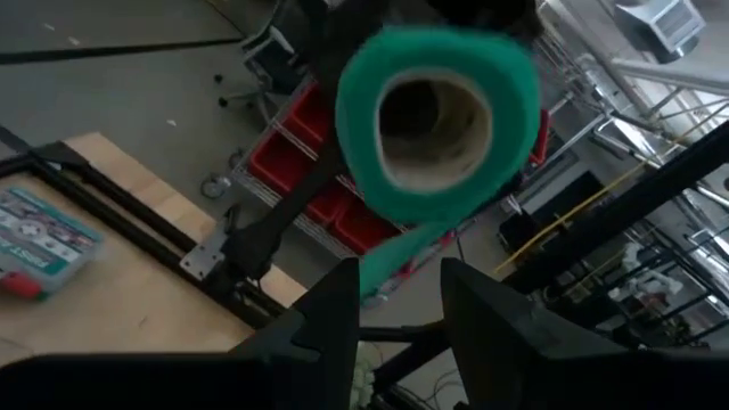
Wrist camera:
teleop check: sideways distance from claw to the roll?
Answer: Around 8 mm to the right.
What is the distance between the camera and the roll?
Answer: Approximately 108 mm.
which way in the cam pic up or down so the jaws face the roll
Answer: Up, in its own frame.
